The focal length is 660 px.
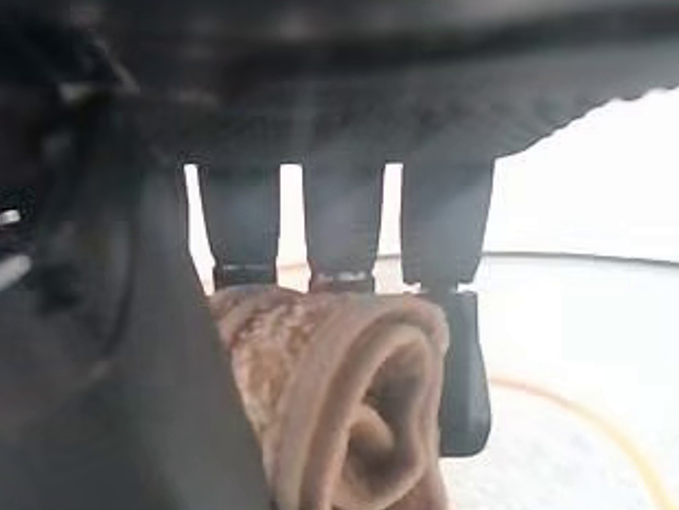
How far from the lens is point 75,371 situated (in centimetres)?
4.8

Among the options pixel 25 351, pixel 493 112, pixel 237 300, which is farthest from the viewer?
pixel 237 300

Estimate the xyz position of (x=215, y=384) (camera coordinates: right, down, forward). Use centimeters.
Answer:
(-1.2, 1.2, 6.1)

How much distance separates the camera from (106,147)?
0.053 m

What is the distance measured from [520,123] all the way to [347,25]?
0.083 ft

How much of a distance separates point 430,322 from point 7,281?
6.1 centimetres

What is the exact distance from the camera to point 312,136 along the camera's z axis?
0.231ft

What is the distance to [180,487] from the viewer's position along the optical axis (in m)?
0.056

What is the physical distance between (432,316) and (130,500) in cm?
5.3

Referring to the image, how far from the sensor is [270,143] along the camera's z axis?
7.1 centimetres

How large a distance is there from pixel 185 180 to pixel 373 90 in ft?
0.066

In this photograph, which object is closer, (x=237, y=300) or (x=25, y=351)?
(x=25, y=351)

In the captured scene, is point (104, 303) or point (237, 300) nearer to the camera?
point (104, 303)

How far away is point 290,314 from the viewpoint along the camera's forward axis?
0.092 metres

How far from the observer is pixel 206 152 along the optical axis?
0.070 m

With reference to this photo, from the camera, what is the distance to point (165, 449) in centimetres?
5.4

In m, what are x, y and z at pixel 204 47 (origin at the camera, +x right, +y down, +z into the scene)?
(-0.011, -0.016, 0.054)

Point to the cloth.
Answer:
[355, 430]
